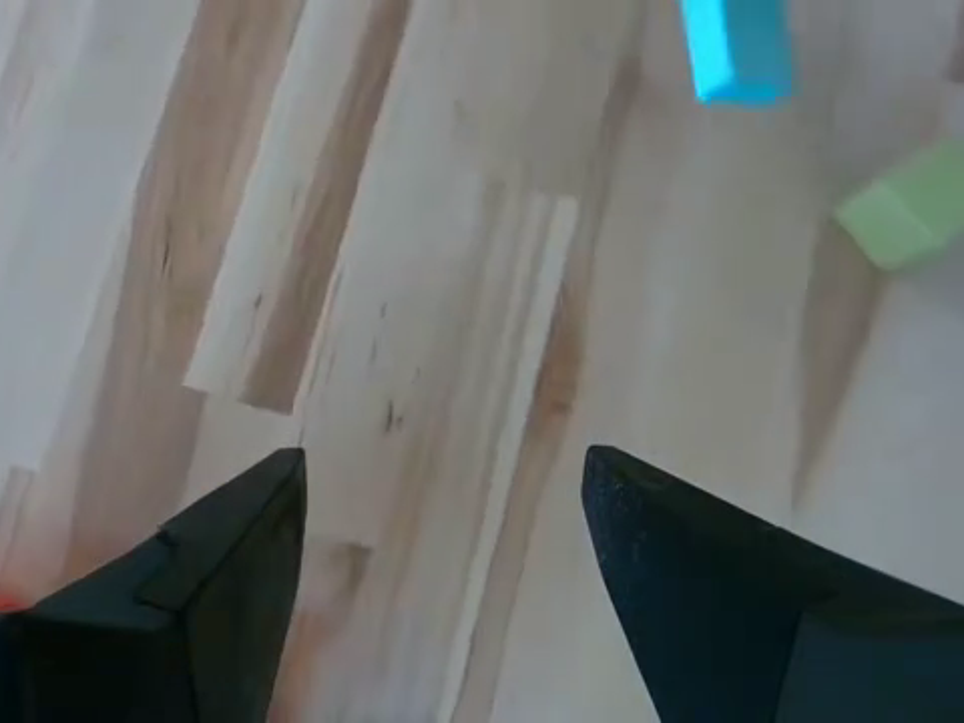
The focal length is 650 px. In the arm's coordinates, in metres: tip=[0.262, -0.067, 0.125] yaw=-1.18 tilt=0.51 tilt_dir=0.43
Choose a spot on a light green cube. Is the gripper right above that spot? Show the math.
Light green cube: at (922, 201)
Going straight down, the gripper lands at: (431, 476)
Offset right in the image ≈ 0.176 m
Offset up in the image ≈ 0.097 m
Image right, in the arm's axes = (cos(yaw), sin(yaw)) = (cos(-1.18), sin(-1.18)) = (0.381, -0.925)
Image up, in the arm's axes = (-sin(yaw), cos(yaw)) = (0.925, 0.381)
Move = offset right × image right + offset up × image up = 0.176 × (0.381, -0.925) + 0.097 × (0.925, 0.381) = (0.157, -0.126) m
New position = tip + move = (0.262, -0.067) + (0.157, -0.126) = (0.419, -0.193) m
Distance to move = √(0.157² + (-0.126)²) = 0.201 m
Lined up (within 0.02 m)? 0.201 ≥ 0.02, so no
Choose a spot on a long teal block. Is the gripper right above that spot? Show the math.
Long teal block: at (736, 29)
Going straight down, the gripper lands at: (431, 476)
Offset right in the image ≈ 0.097 m
Offset up in the image ≈ 0.142 m
Image right, in the arm's axes = (cos(yaw), sin(yaw)) = (cos(-1.18), sin(-1.18)) = (0.381, -0.925)
Image up, in the arm's axes = (-sin(yaw), cos(yaw)) = (0.925, 0.381)
Move = offset right × image right + offset up × image up = 0.097 × (0.381, -0.925) + 0.142 × (0.925, 0.381) = (0.168, -0.036) m
New position = tip + move = (0.262, -0.067) + (0.168, -0.036) = (0.430, -0.103) m
Distance to move = √(0.168² + (-0.036)²) = 0.172 m
Lined up (within 0.02 m)? 0.172 ≥ 0.02, so no
